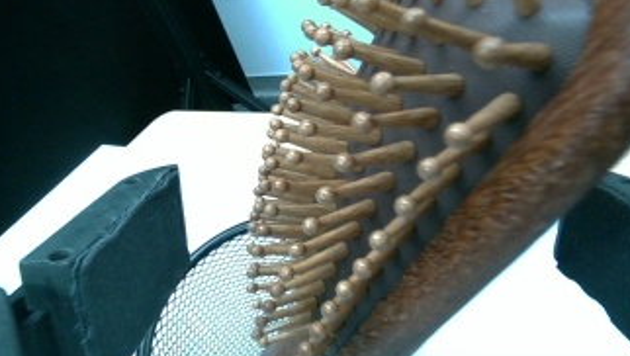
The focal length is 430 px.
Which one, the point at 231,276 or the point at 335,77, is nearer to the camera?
the point at 335,77

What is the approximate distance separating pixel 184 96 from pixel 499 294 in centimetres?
139.8

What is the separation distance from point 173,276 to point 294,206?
0.100 ft

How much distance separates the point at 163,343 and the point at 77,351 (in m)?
0.112

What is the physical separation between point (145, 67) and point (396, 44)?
4.880 ft

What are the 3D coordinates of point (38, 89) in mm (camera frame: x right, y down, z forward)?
(-775, -251, 1205)

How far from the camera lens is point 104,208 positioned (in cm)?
7.7

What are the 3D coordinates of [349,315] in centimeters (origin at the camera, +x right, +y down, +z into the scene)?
(0.6, 2.5, 7.8)

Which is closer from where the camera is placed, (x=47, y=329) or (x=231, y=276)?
(x=47, y=329)

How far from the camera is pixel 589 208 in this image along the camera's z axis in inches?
3.22

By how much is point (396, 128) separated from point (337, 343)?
45mm

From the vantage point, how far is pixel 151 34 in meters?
1.374

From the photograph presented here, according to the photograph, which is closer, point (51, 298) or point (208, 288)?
point (51, 298)

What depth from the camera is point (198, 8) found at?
4.379ft

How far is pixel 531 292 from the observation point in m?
0.224

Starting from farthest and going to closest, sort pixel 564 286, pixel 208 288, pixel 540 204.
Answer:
pixel 564 286
pixel 208 288
pixel 540 204

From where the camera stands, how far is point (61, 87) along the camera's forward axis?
1247 millimetres

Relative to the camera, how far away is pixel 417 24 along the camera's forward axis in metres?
0.054

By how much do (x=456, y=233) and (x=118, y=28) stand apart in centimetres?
147.3

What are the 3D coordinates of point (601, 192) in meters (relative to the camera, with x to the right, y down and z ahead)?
(0.055, 0.003, 0.079)

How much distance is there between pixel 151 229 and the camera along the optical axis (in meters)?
0.082

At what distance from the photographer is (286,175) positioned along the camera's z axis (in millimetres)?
86

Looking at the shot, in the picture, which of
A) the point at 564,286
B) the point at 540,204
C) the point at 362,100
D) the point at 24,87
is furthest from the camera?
the point at 24,87
